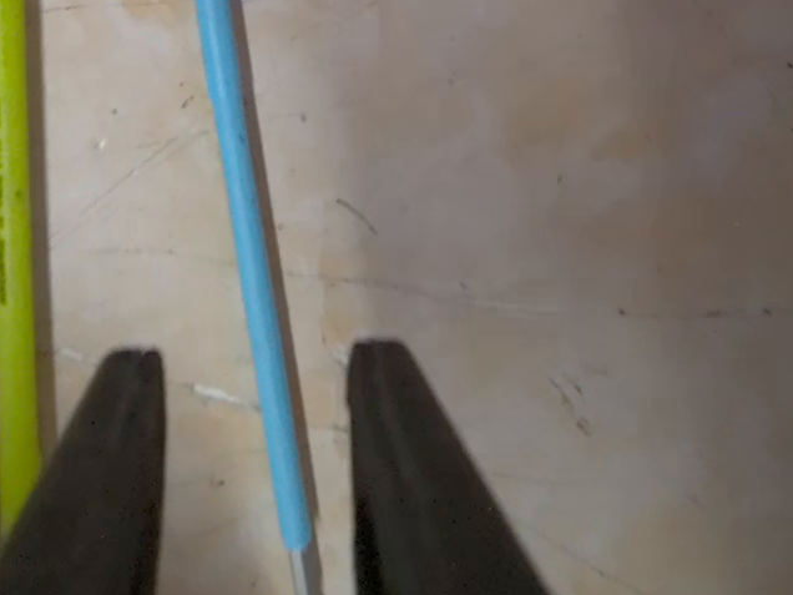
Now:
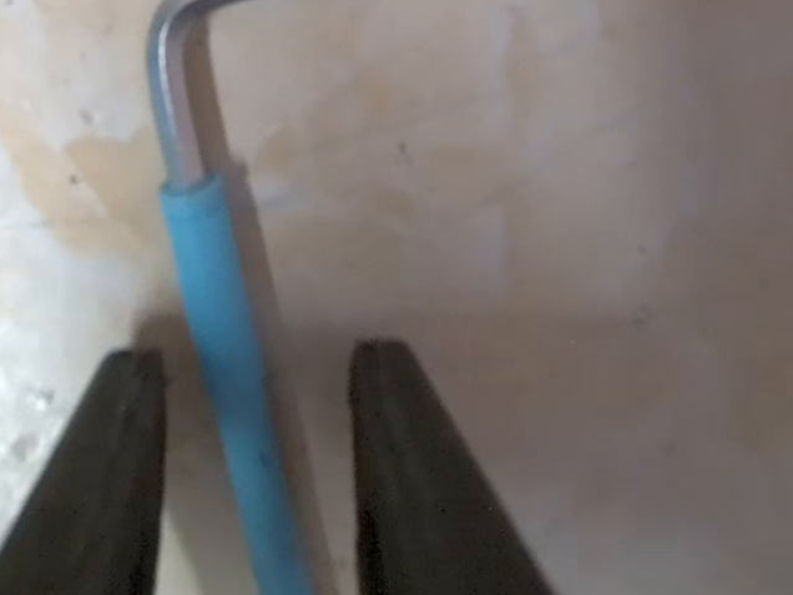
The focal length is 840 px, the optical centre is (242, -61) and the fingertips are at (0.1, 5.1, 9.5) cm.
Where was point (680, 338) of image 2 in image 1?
[472, 92]
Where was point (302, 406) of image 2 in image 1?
[262, 122]
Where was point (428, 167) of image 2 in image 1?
out of view
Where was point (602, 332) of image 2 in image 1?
[431, 85]
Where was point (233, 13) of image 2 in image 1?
out of view
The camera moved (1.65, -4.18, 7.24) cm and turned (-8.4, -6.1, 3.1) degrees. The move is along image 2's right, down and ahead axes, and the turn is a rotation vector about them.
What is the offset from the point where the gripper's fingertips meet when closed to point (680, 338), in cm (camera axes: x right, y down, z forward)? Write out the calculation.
Match in image 1: (472, 92)
Lens distortion: small
Corrected for the turn = (472, 92) rotated by (8.4, 6.1, -3.1) degrees = (572, -45)
Parallax in y = -45 - 338 = -383 px
Pixels from centre = -45 - (-61) = 16 px
Depth = (focal length · move down - pixels from centre · move ahead) / parallax = (840 · (-4.18) - 16 · 7.24) / (-383) = (-3511.2 - 115.84) / (-383) = -3627.04 / (-383) = 9.5 cm
Right of the camera ≈ 4.9 cm
Down from the camera ≈ 4.2 cm
Offset = (right, down, depth) - fingertips = (4.9, 4.2, 9.5) - (0.1, 5.1, 9.5) = (4.8, -0.9, 0.0) cm
Is that point where the fingertips would close? maybe
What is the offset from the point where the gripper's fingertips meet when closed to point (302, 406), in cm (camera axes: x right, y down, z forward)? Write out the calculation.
Match in image 1: (262, 122)
Lens distortion: small
Corrected for the turn = (262, 122) rotated by (8.4, 6.1, -3.1) degrees = (357, -7)
Parallax in y = -7 - 406 = -413 px
Pixels from centre = -7 - (-61) = 54 px
Depth = (focal length · move down - pixels from centre · move ahead) / parallax = (840 · (-4.18) - 54 · 7.24) / (-413) = (-3511.2 - 390.96) / (-413) = -3902.16 / (-413) = 9.4 cm
Right of the camera ≈ 0.7 cm
Down from the camera ≈ 4.9 cm
Offset = (right, down, depth) - fingertips = (0.7, 4.9, 9.4) - (0.1, 5.1, 9.5) = (0.6, -0.2, -0.1) cm
Is that point where the fingertips would close? yes
